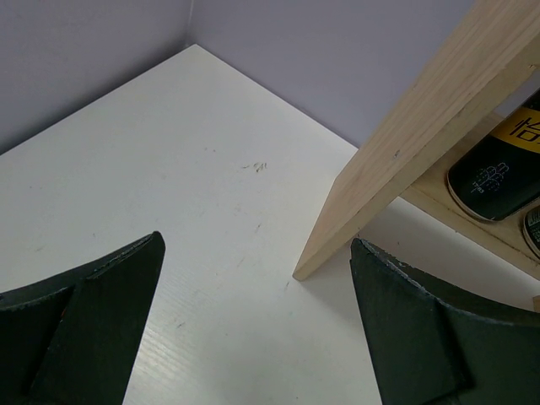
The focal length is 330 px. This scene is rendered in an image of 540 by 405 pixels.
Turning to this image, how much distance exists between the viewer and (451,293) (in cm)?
8.5

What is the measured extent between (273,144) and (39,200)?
0.33 metres

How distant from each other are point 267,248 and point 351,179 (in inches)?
5.40

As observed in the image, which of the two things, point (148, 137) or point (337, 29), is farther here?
point (337, 29)

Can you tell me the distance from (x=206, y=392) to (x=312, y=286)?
0.17 metres

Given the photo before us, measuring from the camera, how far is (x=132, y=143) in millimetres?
449

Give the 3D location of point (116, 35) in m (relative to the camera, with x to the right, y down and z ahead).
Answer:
(-0.208, -0.231, 0.446)

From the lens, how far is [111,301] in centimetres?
10.2

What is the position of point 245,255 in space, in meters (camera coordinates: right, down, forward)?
(-0.029, 0.063, 0.413)

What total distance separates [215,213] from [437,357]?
374 millimetres

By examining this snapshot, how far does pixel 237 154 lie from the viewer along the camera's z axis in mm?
499

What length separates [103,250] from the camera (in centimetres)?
36.1

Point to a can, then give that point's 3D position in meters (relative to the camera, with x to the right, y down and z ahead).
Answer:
(498, 169), at (0.156, -0.024, 0.222)

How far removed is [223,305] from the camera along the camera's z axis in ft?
1.22

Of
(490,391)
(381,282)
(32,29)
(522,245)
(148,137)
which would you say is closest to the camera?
(490,391)

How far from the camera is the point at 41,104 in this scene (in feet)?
1.31

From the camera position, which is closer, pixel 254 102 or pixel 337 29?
pixel 337 29

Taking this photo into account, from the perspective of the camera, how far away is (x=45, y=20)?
34.3cm
